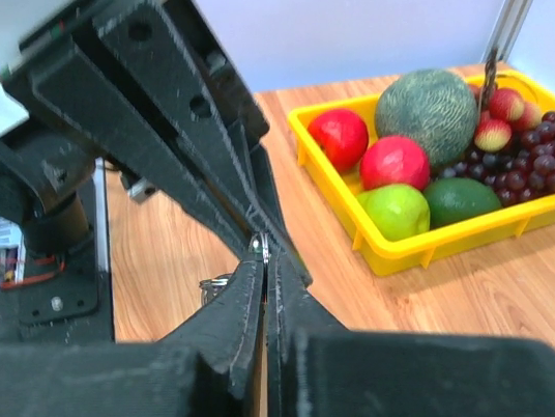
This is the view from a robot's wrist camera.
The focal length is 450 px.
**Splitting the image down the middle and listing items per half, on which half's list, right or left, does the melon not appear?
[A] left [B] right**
A

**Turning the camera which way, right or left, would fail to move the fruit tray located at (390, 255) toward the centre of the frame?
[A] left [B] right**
A

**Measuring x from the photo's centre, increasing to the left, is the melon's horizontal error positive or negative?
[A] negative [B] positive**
A

